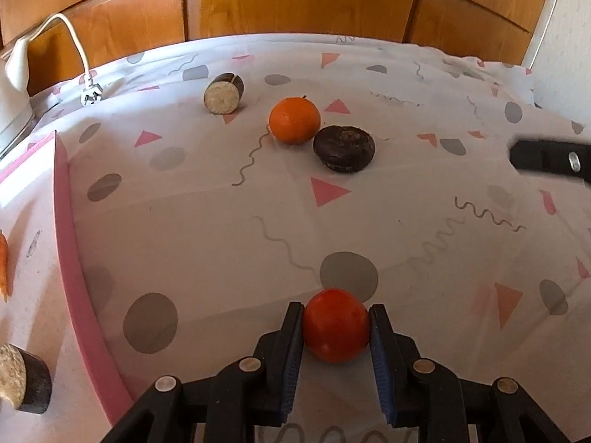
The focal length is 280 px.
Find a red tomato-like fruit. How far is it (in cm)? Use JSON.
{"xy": [335, 325], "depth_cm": 10.1}
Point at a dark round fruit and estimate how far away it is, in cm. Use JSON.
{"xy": [344, 148], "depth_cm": 18.4}
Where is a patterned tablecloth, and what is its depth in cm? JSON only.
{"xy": [429, 204], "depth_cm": 18.8}
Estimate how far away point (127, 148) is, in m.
0.18
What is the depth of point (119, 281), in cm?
11.4
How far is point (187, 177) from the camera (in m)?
0.17
